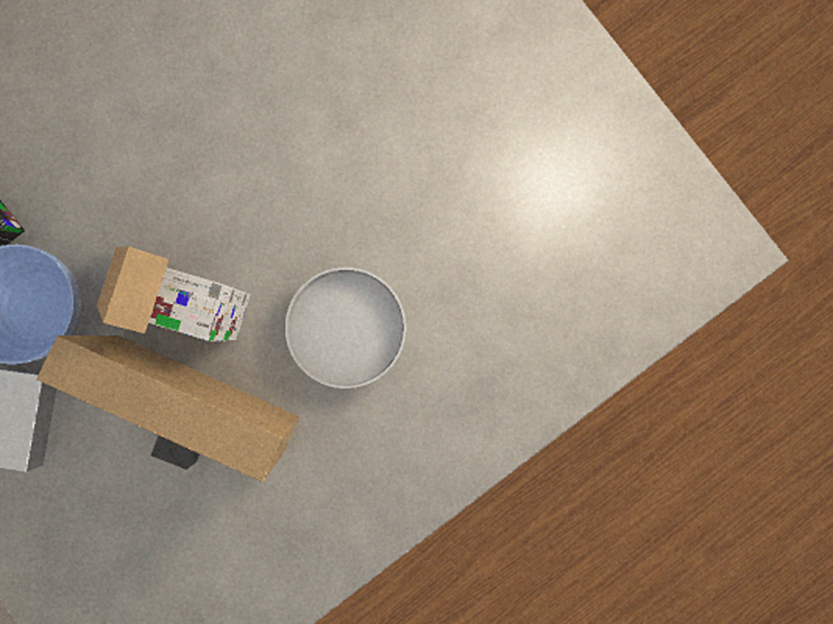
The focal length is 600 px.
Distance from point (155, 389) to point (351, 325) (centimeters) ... 22
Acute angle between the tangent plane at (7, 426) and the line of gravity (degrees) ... 90
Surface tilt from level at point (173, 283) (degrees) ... 0
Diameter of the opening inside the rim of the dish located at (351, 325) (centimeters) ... 12
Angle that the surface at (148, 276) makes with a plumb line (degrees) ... 63
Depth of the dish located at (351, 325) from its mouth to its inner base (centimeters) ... 3
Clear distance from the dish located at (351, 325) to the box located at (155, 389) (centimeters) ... 5
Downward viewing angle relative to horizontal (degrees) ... 85
